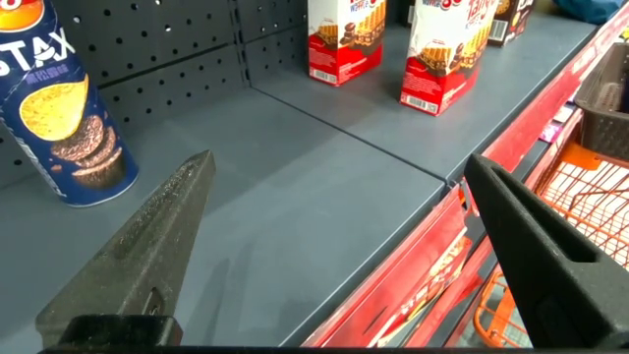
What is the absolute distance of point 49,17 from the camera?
0.766ft

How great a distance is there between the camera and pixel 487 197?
110 millimetres

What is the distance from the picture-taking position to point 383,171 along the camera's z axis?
29.7 centimetres

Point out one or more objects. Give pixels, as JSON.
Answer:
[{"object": "shelf", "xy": [294, 128]}]

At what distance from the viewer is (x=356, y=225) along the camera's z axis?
258mm

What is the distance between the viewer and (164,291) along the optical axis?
0.280 feet

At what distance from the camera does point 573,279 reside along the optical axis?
0.242 feet

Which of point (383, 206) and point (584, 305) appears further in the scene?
point (383, 206)

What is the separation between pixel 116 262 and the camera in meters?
0.077

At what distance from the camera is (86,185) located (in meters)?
0.279

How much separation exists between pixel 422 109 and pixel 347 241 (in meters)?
0.203

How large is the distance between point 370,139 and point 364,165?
4.4 centimetres

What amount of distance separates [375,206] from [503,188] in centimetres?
16.7

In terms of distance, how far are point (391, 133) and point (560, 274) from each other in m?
0.275

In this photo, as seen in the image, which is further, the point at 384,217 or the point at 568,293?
the point at 384,217

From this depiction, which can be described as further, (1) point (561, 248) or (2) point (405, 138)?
(2) point (405, 138)

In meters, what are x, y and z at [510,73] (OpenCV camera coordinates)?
(0.270, -0.149, 0.438)

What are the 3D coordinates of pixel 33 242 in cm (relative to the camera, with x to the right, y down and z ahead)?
(-23.0, 5.0, 26.1)
